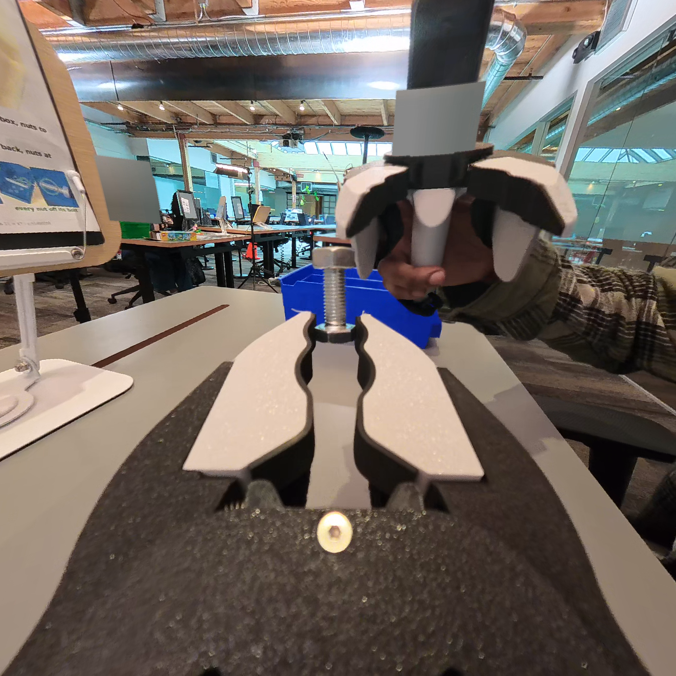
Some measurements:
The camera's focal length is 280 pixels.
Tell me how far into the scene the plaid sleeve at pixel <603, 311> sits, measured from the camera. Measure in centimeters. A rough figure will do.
28 centimeters.
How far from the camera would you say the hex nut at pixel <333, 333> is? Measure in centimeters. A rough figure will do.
Around 12 centimeters.
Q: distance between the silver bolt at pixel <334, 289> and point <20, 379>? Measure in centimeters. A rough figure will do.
Roughly 44 centimeters.
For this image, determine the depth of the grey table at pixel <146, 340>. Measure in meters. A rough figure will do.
0.48 meters.
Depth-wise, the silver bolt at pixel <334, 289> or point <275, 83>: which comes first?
The silver bolt at pixel <334, 289> is nearer the lens.
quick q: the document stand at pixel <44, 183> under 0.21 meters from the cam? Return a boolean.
false
